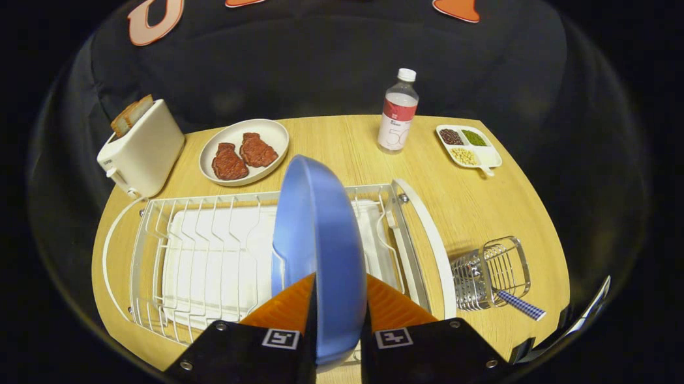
Input: Identify the one closer to the camera: the surface at (495, 86) or the surface at (203, 308).
Output: the surface at (203, 308)
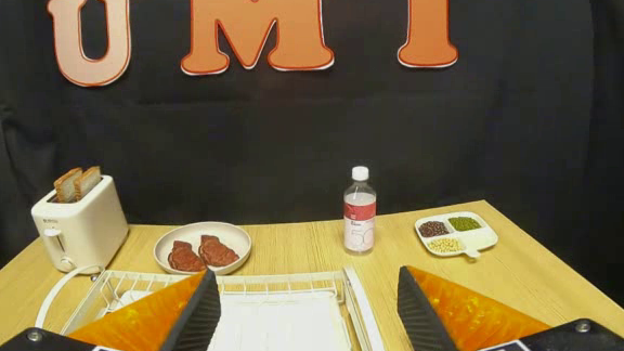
Input: Identify the one closer to the camera: the surface at (281, 232) or the surface at (367, 308).
Output: the surface at (367, 308)
